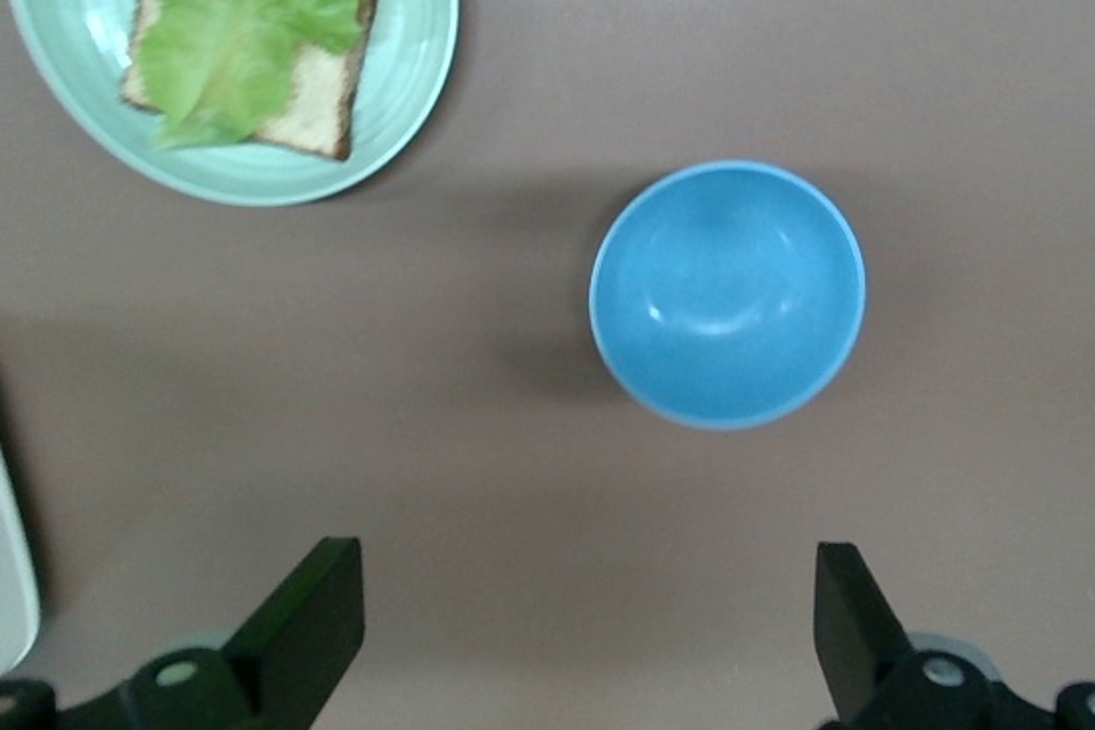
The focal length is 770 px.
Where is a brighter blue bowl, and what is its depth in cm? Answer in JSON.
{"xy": [729, 268], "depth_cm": 41.2}
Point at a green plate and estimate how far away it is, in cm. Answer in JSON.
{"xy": [72, 6], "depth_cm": 35.8}
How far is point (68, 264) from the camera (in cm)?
40.5
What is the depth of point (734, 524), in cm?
46.6
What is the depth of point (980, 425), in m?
0.458
